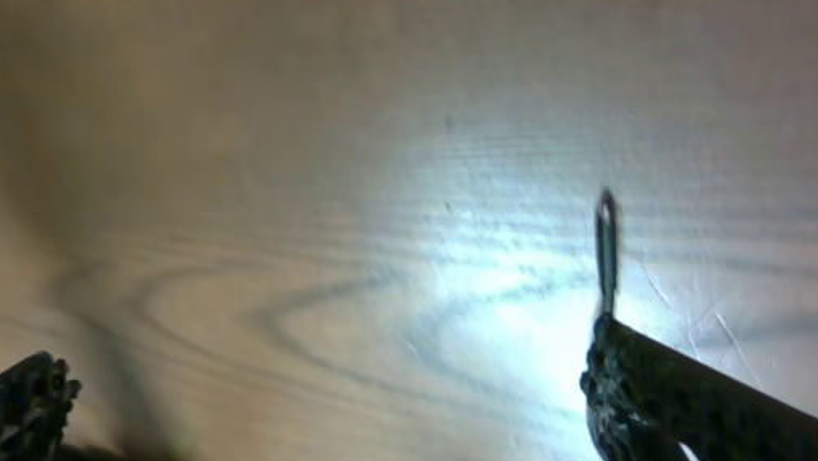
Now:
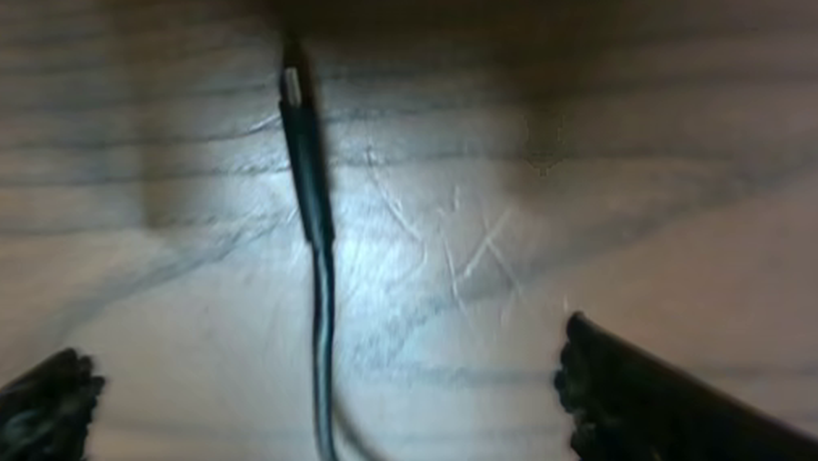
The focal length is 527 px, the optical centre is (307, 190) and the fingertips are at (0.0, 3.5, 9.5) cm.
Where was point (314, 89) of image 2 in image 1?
[618, 218]
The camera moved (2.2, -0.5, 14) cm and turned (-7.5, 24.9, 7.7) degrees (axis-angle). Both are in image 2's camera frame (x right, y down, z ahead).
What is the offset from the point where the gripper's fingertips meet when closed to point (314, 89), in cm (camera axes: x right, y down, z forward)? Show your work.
Match in image 1: (618, 218)
Lens distortion: small
With the camera's turn undone = (618, 218) rotated by (7.5, -24.9, -7.7) degrees = (357, 127)
Disparity in x = 357 − 314 = 43 px
Pixels from centre = 357 − 307 = 50 px
Depth = (focal length × move right − pixels from centre × move ahead) / disparity = (527 × 2.2 − 50 × 14) / 43 = (1159.4 − 700) / 43 = 459.4 / 43 = 10.7 cm
Right of the camera = (x − centre x) × depth / focal length = (314 − 307) × 10.7 / 527 = 0.1 cm
Down from the camera = (y − centre y) × depth / focal length = (89 − 190) × 10.7 / 527 = -2.1 cm
Offset = (right, down, depth) − fingertips = (0.1, -2.1, 10.7) − (0.0, 3.5, 9.5) = (0.1, -5.6, 1.2) cm
Would closing now pinch that exact spot? no
